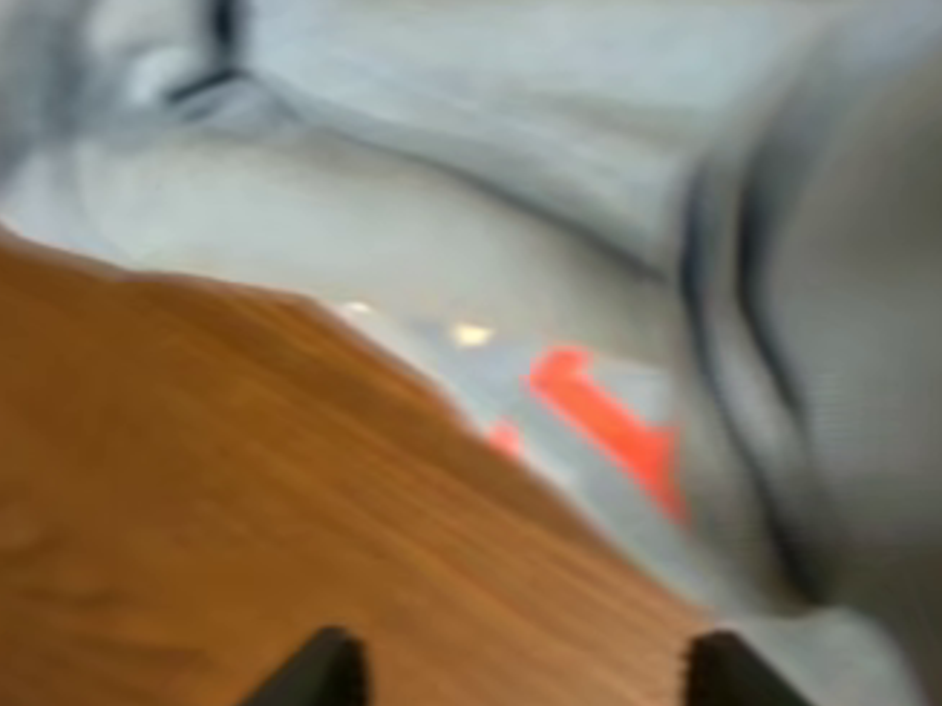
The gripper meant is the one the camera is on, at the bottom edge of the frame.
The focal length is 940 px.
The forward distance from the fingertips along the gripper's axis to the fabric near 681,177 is 5 centimetres.
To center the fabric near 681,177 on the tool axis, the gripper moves 2 centimetres right and 4 centimetres up.
